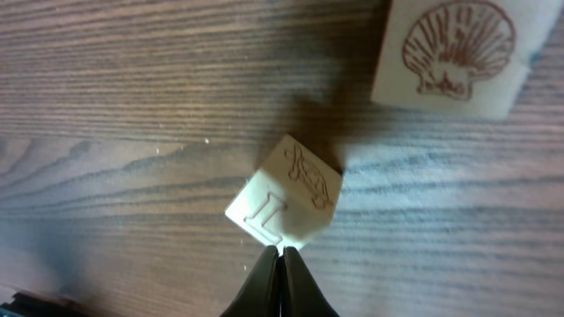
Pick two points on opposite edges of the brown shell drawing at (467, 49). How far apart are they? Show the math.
Actual size ≈ 2.1 cm
Edges: (406, 39), (509, 56)
Apparent size = sqrt((509 - 406)^2 + (56 - 39)^2) = 104 px
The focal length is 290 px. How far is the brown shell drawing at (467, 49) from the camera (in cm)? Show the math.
Distance from the camera = focal length * actual size / apparent size = 290 * 2.1 / 104 = 5.9 cm
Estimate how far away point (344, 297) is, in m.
0.154
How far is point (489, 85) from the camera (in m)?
0.062
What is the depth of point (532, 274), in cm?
11.2
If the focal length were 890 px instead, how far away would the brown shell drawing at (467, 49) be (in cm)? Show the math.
Distance from the camera = focal length * actual size / apparent size = 890 * 2.1 / 104 = 18.0 cm
